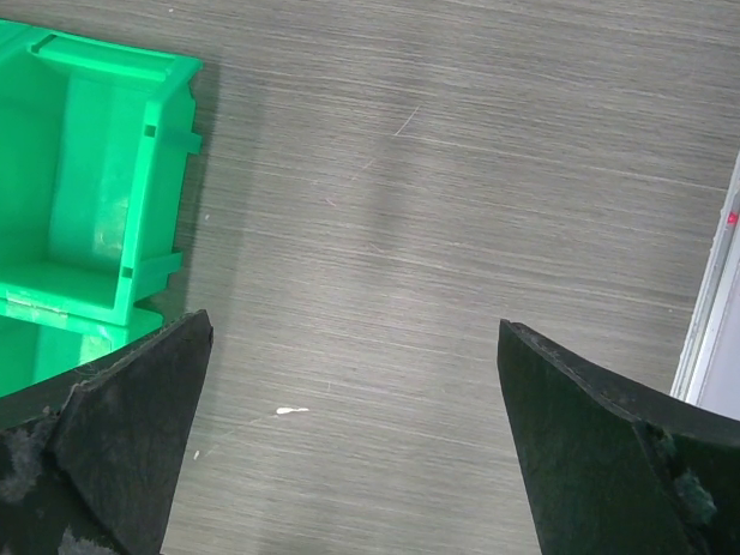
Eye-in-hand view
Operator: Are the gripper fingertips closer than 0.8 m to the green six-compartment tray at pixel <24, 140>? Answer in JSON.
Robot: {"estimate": true}
